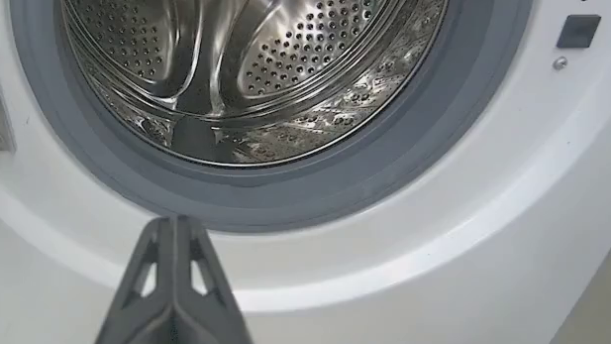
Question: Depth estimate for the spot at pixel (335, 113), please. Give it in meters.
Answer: It's roughly 0.479 meters from the lens.

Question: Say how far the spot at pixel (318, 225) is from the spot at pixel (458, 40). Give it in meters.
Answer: approx 0.177 meters

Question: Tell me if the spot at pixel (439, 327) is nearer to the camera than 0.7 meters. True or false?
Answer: true

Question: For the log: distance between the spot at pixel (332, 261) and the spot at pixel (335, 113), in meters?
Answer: approx 0.138 meters

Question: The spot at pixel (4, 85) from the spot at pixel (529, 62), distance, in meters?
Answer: I'd say 0.367 meters.

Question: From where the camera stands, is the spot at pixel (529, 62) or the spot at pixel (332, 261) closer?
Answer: The spot at pixel (529, 62) is nearer.

